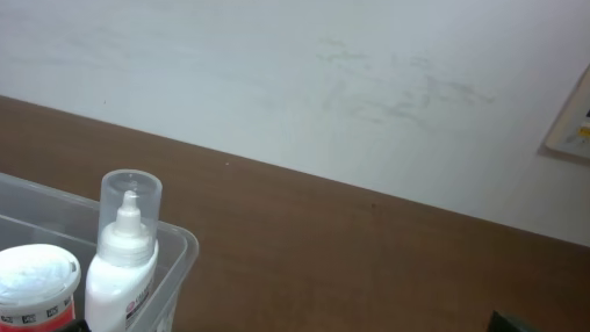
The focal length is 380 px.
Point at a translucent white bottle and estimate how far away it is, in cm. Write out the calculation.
Position in the image: (120, 286)
Endpoints: (86, 279), (152, 284)
Size in the image = √((152 - 86)² + (284 - 279)²) = 66 px
True size ≈ 3.3 cm
Depth = focal length · true size / size in the image = 380 · 3.3 / 66 = 19.0 cm
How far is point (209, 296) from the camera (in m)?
0.340
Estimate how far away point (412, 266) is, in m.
0.455
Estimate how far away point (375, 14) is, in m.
0.506
